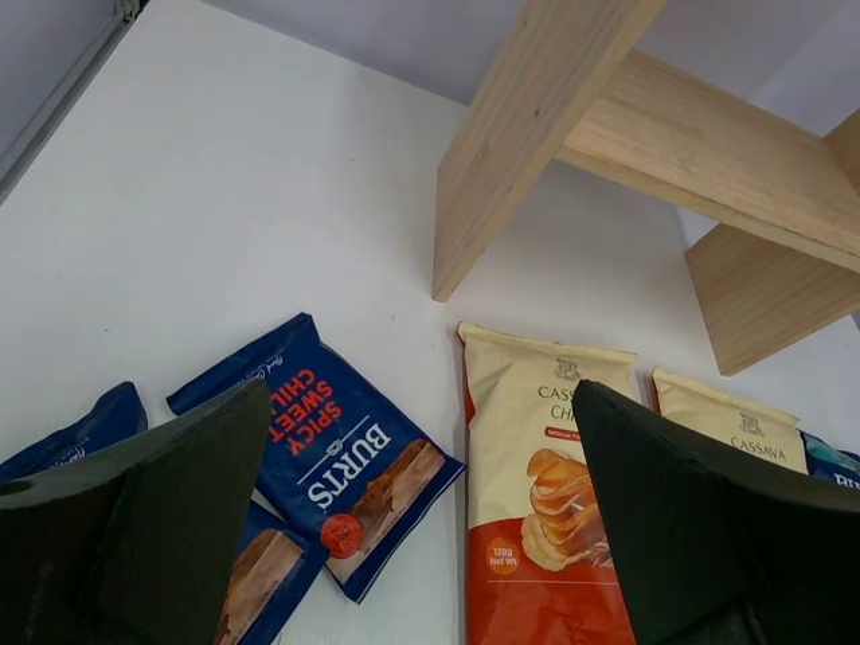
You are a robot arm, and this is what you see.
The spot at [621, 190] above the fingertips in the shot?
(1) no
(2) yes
2
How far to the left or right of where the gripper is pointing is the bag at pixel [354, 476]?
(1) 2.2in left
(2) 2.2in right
1
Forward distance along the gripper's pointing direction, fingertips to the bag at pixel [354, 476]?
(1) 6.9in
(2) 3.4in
2
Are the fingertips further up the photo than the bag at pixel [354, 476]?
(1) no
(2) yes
2
